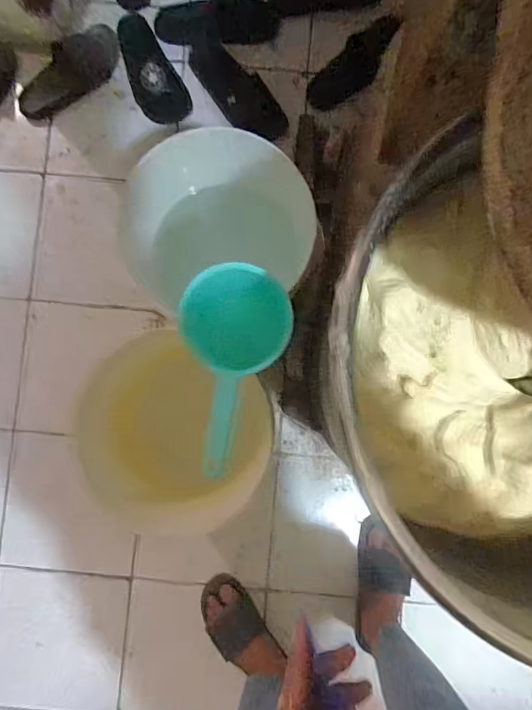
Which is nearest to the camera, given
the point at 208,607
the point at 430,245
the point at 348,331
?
the point at 348,331

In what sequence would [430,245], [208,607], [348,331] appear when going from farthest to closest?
1. [208,607]
2. [430,245]
3. [348,331]

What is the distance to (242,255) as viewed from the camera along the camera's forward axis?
77.7 cm

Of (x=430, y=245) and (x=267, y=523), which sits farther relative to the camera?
(x=267, y=523)

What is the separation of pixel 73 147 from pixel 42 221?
0.176m

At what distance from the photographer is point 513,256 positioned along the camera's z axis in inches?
12.13

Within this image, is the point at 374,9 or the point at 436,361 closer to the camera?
the point at 436,361

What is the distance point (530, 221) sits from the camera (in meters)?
0.280

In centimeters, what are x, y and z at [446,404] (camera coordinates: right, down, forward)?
(21.1, 5.8, 55.0)

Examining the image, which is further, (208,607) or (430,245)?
(208,607)

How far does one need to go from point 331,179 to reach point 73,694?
55.99 inches

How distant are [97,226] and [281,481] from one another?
0.709 m

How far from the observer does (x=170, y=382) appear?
102.6cm

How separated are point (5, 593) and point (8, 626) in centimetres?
8.4

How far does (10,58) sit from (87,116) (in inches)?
7.60

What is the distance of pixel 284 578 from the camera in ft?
3.424

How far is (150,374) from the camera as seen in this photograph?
3.278ft

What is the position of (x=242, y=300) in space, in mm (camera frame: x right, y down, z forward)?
(-30, -69, 586)

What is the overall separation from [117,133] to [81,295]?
0.368 metres

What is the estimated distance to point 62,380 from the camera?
1047 millimetres

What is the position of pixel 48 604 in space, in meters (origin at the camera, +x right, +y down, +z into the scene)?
(-0.538, 0.616, 1.155)

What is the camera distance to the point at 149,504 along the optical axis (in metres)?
1.001

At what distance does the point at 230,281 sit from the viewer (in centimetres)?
58.3
